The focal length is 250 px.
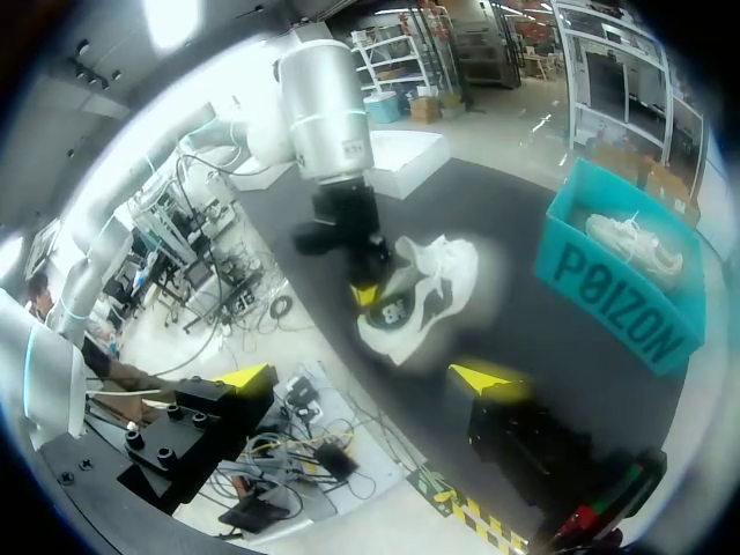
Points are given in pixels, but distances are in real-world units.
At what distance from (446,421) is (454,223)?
1.493ft

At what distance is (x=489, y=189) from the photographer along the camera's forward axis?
607 mm

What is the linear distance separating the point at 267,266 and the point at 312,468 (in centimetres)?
169.2

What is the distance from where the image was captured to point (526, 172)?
5.336 feet

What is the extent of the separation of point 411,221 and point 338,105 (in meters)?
0.444

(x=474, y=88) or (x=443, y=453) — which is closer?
(x=443, y=453)

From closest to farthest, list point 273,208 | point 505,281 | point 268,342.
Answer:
point 505,281
point 273,208
point 268,342

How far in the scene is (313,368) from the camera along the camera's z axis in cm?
121.6

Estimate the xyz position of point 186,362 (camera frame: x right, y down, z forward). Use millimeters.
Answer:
(-1639, 779, 1754)

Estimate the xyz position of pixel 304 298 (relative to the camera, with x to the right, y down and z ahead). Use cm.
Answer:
(-14.6, 5.0, 60.8)

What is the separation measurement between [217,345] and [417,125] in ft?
11.659

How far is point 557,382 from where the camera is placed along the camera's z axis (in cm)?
28.6

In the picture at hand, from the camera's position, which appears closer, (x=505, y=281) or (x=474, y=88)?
(x=505, y=281)

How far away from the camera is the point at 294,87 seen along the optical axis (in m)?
0.211

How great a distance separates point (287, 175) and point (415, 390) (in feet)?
4.100

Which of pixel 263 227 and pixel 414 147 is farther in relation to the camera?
pixel 263 227

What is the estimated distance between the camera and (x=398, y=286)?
1.299 feet

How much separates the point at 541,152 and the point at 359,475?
295.5 centimetres

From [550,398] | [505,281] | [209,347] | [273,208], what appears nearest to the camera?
[550,398]

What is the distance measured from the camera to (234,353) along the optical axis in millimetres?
1620

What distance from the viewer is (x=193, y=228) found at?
2796mm

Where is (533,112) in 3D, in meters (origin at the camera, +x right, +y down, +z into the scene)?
(2.502, -2.429, 2.269)

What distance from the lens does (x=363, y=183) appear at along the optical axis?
295mm
